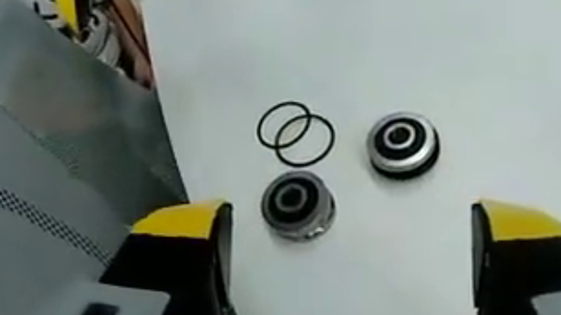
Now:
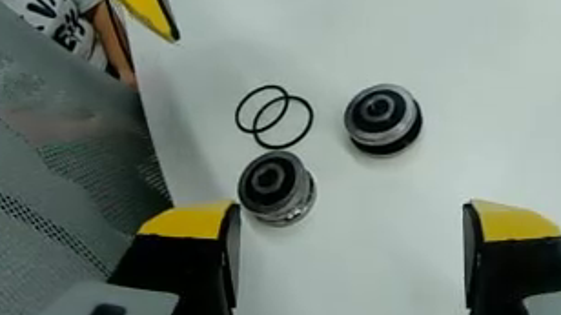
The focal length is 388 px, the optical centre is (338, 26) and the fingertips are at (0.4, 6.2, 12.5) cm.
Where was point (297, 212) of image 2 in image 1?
[318, 230]
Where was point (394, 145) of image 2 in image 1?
[413, 171]
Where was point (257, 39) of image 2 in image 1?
[276, 49]
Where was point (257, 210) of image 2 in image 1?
[279, 226]
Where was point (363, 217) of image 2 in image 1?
[381, 238]
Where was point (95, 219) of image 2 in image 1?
[117, 226]
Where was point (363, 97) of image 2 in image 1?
[384, 124]
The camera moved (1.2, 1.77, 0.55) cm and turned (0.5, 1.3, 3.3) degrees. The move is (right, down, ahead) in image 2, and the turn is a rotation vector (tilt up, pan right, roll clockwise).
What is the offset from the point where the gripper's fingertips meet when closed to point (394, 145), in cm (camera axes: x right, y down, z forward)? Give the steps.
Same point in image 1: (413, 171)
Lens distortion: too large to triangulate
Depth by eye: about 20.1 cm
Right of the camera: about 3.0 cm
Down from the camera: about 6.4 cm
From the fingertips = (right, down, depth) - fingertips = (3.0, 6.4, 20.1) - (0.4, 6.2, 12.5) = (2.6, 0.2, 7.6) cm
Between the fingers? no
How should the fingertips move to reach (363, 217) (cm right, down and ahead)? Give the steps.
Same point in image 1: (381, 238)
Lens distortion: too large to triangulate
Depth by eye: about 18.1 cm
Right of the camera: about 1.3 cm
Down from the camera: about 9.8 cm
From the fingertips = (right, down, depth) - fingertips = (1.3, 9.8, 18.1) - (0.4, 6.2, 12.5) = (0.9, 3.6, 5.6) cm
Between the fingers? no
